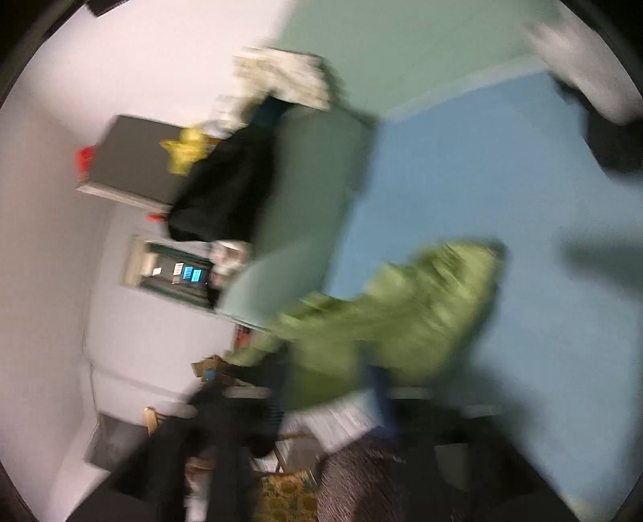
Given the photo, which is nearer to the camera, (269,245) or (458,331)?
(458,331)

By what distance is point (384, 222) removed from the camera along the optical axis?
0.448 metres

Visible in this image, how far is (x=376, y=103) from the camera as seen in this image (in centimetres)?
52.5

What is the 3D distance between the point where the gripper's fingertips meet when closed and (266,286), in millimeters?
451

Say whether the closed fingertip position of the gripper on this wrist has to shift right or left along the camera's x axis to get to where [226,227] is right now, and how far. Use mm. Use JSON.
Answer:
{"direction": "left", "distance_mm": 198}

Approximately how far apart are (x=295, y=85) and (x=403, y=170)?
384 mm

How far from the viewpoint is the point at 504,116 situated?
0.215 m

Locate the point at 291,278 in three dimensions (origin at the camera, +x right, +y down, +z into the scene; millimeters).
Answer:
(-67, 6, 572)

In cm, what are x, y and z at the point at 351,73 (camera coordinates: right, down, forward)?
(7.2, -48.5, 44.6)

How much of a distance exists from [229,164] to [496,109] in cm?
52.5

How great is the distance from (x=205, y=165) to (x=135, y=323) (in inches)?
133.26

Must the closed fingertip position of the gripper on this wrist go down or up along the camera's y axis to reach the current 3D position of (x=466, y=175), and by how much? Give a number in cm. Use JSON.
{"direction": "up", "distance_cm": 17.7}

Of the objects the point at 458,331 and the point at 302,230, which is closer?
the point at 458,331

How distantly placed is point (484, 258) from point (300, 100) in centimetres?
62.8

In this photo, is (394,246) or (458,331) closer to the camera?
(458,331)

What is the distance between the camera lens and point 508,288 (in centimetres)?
20.4

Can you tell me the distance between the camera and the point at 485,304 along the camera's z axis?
0.226m

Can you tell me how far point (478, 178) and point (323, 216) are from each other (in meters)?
0.364

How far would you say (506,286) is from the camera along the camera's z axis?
208mm

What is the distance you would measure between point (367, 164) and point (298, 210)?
210 millimetres

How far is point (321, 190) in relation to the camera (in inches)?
21.82

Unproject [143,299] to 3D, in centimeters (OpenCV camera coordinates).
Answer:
(-242.2, 32.4, 274.7)

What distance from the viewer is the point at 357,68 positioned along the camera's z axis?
0.421 m

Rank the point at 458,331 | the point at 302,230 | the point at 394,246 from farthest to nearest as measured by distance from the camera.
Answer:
the point at 302,230, the point at 394,246, the point at 458,331

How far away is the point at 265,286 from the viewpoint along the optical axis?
56.1cm

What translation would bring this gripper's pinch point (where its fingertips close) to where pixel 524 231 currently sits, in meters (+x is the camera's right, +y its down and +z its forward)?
(0.214, -0.083, 0.065)

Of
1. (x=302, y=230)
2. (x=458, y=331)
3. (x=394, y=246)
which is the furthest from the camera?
(x=302, y=230)
